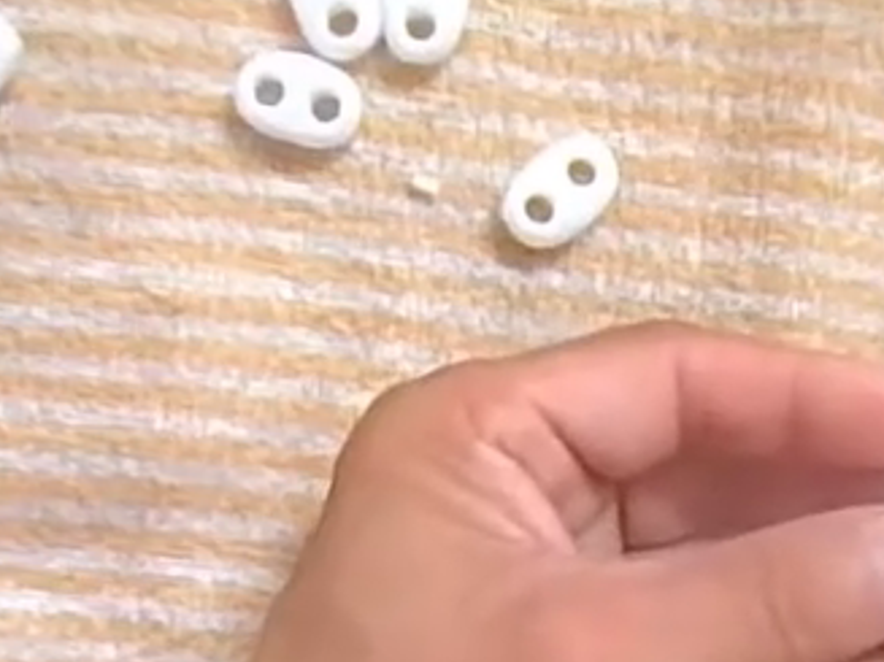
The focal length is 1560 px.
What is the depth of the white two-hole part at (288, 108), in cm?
27.7
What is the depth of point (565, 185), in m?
0.279
